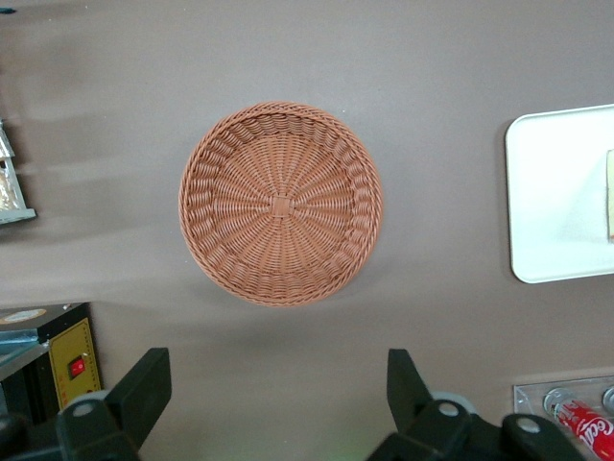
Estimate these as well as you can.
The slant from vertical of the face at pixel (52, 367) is 3 degrees.
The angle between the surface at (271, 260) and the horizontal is 4 degrees.
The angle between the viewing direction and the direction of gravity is 7 degrees.
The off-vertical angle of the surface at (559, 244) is 89 degrees.
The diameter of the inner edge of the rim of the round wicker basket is 11 inches.
